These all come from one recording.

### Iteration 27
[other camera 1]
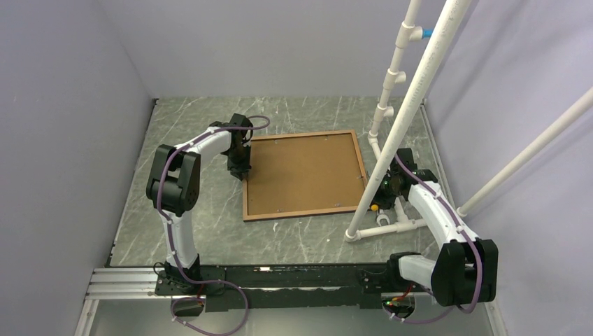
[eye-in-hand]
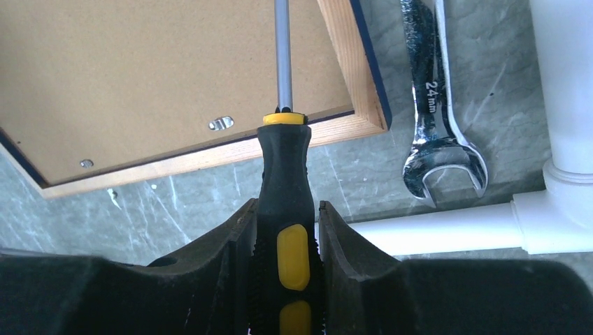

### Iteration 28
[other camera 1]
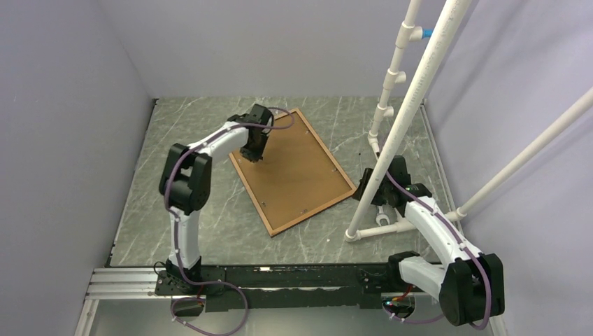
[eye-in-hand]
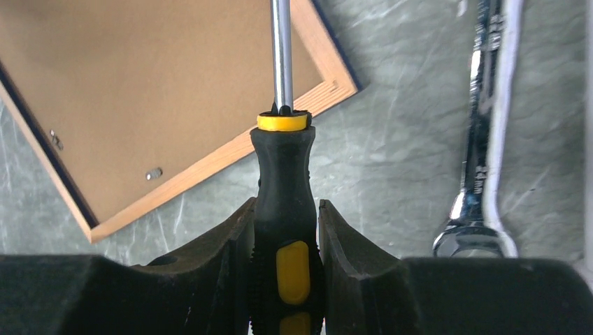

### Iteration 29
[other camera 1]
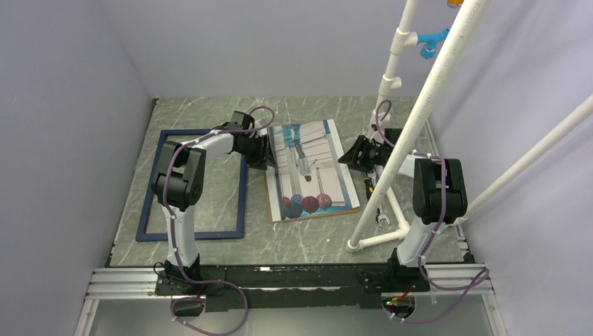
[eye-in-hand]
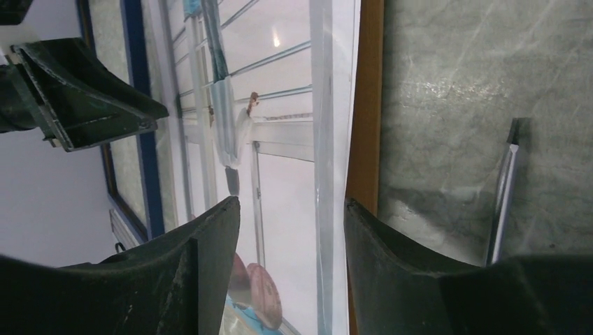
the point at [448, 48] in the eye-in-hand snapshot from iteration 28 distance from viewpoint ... 169 millimetres.
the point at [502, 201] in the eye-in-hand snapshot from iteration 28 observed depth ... 181 millimetres.
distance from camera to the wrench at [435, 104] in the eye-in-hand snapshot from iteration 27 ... 163 millimetres.
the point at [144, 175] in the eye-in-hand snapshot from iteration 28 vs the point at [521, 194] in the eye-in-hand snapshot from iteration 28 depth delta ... 108 millimetres.
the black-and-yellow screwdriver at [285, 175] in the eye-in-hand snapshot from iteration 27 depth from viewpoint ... 119 millimetres.
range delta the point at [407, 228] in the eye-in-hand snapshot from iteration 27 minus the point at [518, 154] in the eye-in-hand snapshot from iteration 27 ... 31 millimetres.
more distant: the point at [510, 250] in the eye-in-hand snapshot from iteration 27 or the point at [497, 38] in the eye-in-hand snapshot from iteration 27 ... The point at [510, 250] in the eye-in-hand snapshot from iteration 27.
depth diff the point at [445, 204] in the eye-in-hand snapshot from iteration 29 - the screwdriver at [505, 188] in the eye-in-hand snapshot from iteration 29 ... 21 millimetres.
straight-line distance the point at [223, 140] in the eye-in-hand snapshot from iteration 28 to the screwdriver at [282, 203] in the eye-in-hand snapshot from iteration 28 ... 145 millimetres.
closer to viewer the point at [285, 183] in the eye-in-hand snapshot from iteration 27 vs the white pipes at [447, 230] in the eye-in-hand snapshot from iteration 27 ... The point at [285, 183] in the eye-in-hand snapshot from iteration 27.
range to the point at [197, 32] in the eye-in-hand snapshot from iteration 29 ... 268 millimetres.
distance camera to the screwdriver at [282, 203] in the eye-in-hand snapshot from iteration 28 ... 108 millimetres.
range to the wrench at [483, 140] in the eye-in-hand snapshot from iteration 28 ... 171 millimetres.
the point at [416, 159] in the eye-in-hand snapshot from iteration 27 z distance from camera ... 183 millimetres.
